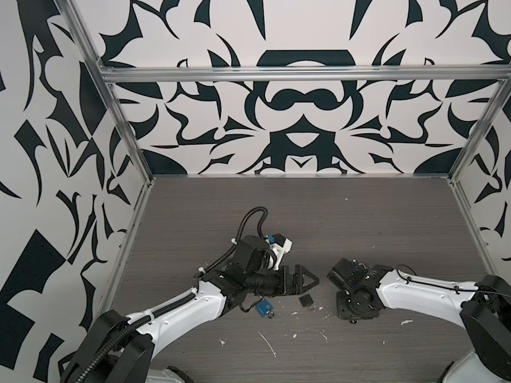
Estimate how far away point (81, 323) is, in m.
0.887
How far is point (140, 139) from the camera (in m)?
1.161
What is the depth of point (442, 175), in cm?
128.9
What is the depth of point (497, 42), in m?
0.907
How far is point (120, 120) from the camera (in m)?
1.062
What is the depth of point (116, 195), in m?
1.079
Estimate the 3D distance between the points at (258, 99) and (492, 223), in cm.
87.2
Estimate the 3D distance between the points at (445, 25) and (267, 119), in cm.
57.2
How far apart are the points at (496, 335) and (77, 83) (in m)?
1.101
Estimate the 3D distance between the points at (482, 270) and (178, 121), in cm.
109.2
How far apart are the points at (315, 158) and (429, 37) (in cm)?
52.2
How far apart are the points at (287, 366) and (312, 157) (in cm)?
73.2
